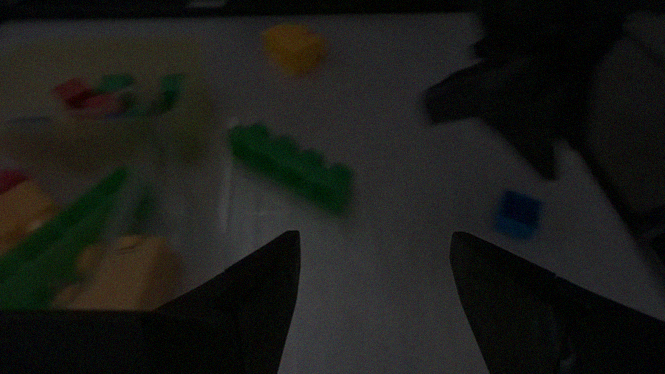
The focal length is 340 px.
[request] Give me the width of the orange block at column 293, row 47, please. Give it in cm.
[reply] 7.9 centimetres
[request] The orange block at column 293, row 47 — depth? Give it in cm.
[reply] 40.4 centimetres
